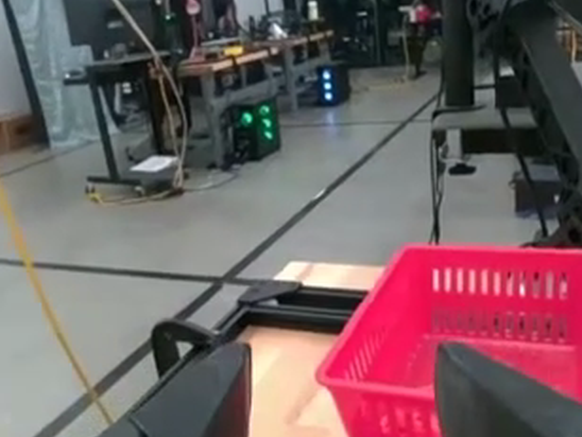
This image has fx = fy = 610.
Along the optical axis, the spot at (44,137) is offset behind the spot at (242,65) by 0.93 m.
The range from the camera to the spot at (159,38) is 4.42 m.
Comparing the spot at (142,352) with the spot at (446,360), the nearer to the camera is the spot at (446,360).
The spot at (44,137) and the spot at (159,38) sit about 2.33 m from each other.
The distance from the spot at (499,2) to the spot at (446,360) is 0.59 m.
